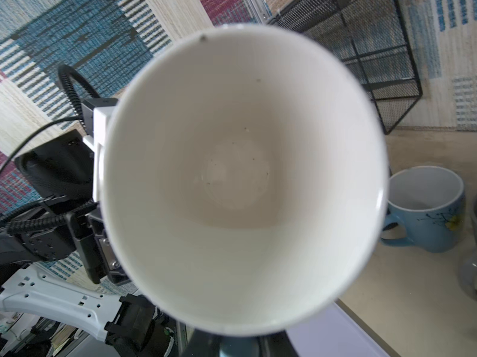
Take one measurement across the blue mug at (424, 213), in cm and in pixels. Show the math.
Physical size ≈ 11.1 cm
Endpoints: (420, 246), (431, 166)
Apparent size = √((431 - 420)² + (246 - 166)²) = 81 px
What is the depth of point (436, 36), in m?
0.387
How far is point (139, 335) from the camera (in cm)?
39.4
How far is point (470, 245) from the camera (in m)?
0.283
